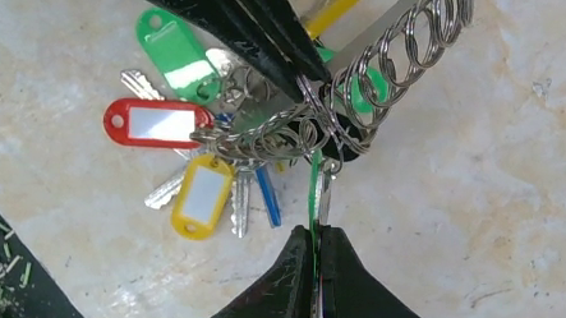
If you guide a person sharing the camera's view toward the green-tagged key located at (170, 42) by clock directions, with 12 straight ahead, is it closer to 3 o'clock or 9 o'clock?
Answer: 9 o'clock
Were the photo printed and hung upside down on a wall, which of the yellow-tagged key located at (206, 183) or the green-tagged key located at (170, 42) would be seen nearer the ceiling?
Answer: the yellow-tagged key
